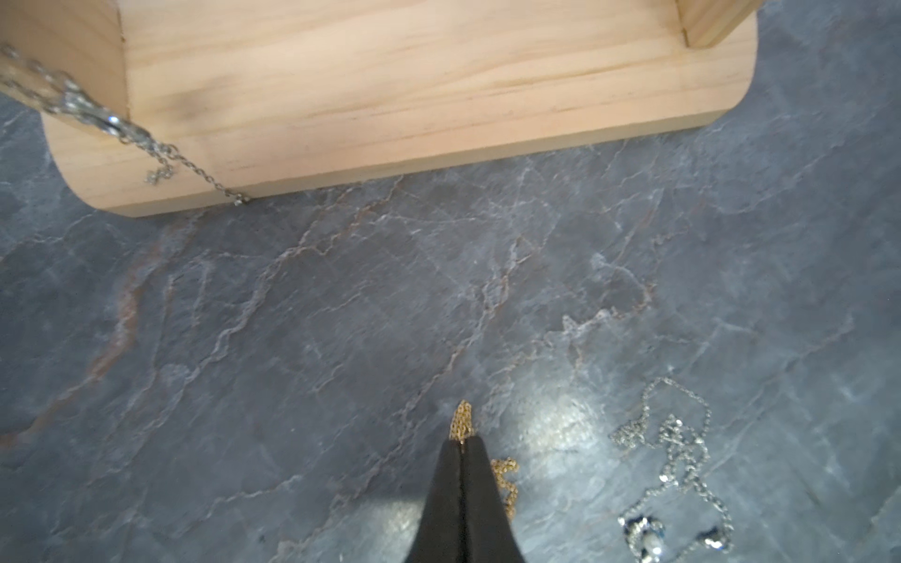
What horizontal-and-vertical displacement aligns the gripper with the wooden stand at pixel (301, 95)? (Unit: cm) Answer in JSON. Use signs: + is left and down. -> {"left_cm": 5.3, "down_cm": -9.1}
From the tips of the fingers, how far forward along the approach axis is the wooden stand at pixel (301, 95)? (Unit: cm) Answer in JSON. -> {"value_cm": 6.4}
